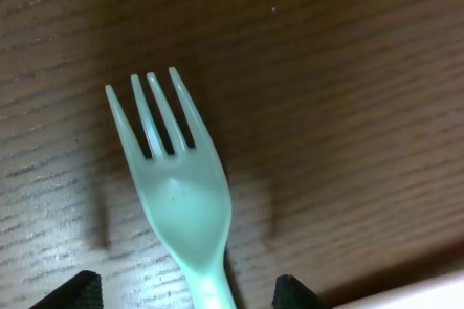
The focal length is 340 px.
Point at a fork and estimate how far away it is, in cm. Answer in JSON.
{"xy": [180, 178], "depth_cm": 9.9}
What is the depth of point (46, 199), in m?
0.101
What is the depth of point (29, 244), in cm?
10.6
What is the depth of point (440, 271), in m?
0.117
